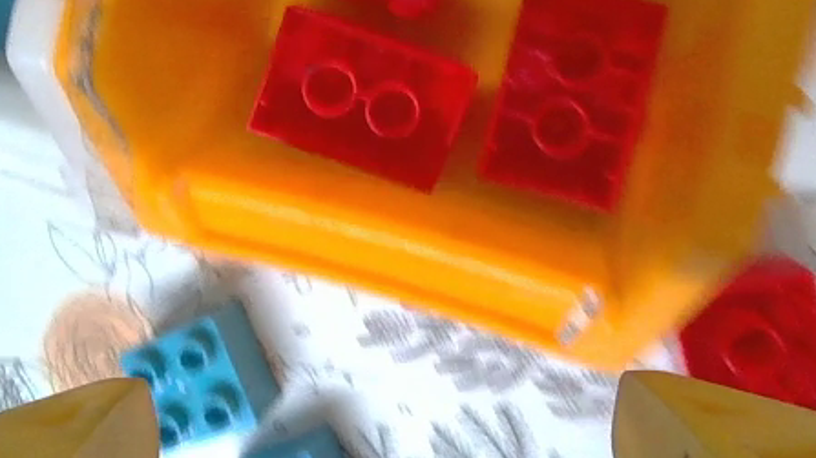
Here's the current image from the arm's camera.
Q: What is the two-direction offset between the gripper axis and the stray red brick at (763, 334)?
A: 8.8 centimeters to the right, 3.8 centimeters down
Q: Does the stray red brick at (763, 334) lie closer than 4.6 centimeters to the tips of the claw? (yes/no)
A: no
